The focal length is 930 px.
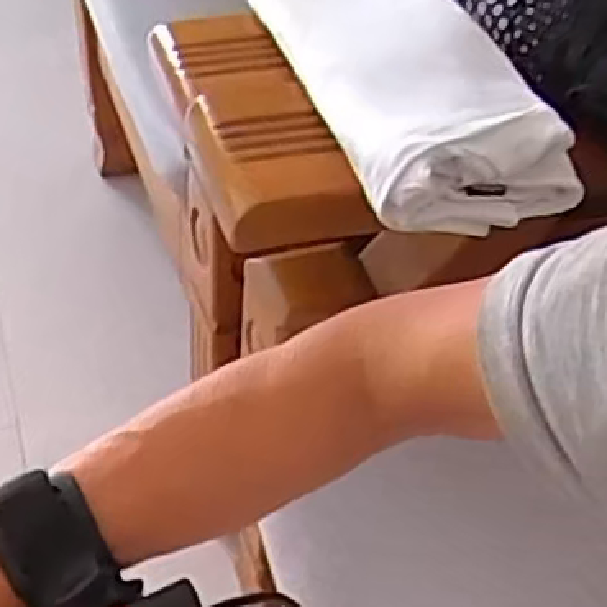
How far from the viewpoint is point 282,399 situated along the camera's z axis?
34.5 centimetres

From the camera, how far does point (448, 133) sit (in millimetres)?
522

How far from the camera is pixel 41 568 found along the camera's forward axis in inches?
12.83

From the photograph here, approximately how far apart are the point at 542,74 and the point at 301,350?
1.133ft

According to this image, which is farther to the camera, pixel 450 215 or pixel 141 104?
pixel 141 104

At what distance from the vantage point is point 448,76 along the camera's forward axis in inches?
22.69

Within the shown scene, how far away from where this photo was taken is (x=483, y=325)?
0.298 metres

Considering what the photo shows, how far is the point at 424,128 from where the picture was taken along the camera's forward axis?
52.6 cm

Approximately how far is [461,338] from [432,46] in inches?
12.23

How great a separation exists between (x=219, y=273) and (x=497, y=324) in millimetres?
496

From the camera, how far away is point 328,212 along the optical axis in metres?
0.547

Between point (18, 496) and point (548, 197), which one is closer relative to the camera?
point (18, 496)

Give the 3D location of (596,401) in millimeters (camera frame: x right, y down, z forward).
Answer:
(84, 28, 266)

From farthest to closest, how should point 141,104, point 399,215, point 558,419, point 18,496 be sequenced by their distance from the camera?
point 141,104, point 399,215, point 18,496, point 558,419

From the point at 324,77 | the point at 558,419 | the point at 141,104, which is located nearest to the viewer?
the point at 558,419

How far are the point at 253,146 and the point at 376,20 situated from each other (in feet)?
0.408

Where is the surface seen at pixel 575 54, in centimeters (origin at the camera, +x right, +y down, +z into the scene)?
(17.5, -16.0, 60.8)

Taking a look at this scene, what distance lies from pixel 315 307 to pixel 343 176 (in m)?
0.119

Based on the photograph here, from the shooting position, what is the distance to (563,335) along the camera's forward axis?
27.7 centimetres

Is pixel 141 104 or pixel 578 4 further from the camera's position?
pixel 141 104

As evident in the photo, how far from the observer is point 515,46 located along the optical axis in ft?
2.068

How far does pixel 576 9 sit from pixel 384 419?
391 millimetres

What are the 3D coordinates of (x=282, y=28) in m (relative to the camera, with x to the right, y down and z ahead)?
(-0.014, -0.190, 0.653)
